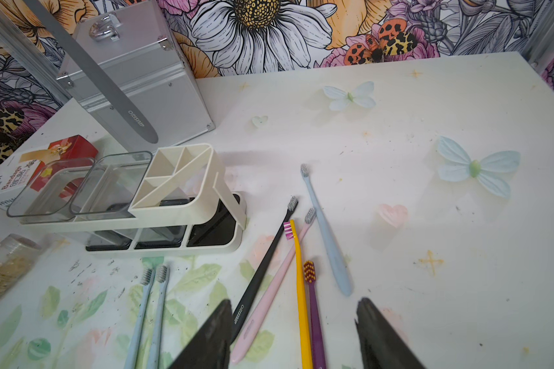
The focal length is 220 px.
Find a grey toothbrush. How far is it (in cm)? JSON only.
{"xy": [337, 265], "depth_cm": 26.0}
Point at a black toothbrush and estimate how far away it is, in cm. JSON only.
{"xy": [242, 308], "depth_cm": 24.8}
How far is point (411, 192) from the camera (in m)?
0.309
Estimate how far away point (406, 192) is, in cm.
31.0
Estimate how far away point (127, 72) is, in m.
0.326
